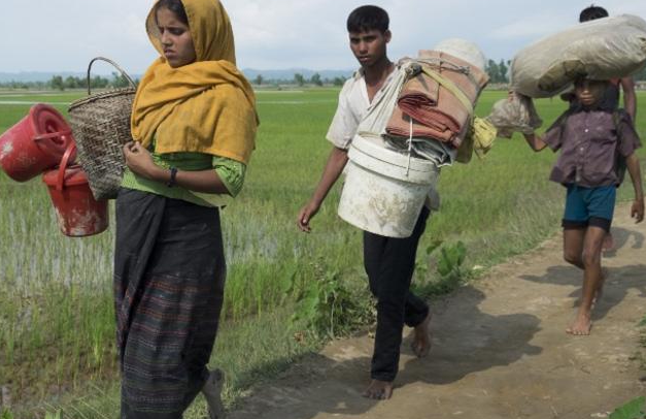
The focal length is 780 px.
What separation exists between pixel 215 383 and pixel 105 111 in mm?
1028

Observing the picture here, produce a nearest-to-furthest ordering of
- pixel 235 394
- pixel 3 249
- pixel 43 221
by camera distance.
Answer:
pixel 235 394, pixel 3 249, pixel 43 221

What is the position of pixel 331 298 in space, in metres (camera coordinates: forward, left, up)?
(4.10, -0.04, -0.47)

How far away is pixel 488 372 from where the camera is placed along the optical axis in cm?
356

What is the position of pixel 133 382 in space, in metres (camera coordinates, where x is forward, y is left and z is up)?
(2.45, 0.60, -0.54)

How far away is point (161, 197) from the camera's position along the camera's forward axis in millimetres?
2434

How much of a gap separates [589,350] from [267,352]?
1.57 meters

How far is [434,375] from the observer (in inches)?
140

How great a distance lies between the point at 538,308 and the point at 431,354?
1.03 m

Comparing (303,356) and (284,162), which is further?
(284,162)

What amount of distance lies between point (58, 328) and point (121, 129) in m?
2.64

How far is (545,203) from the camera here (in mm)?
8677

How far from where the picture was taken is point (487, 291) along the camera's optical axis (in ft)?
16.2

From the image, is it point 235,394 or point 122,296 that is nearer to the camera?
point 122,296

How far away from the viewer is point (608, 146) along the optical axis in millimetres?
3979

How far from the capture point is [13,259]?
6340 millimetres

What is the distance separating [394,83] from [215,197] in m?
0.88

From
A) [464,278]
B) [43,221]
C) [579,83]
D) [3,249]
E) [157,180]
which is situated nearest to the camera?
[157,180]

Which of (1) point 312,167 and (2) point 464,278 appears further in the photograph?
(1) point 312,167

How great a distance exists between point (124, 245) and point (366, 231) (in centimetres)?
107

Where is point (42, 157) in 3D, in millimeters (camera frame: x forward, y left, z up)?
(2619, 938, 174)

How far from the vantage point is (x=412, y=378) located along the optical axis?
11.5 ft

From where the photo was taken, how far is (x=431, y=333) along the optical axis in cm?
418
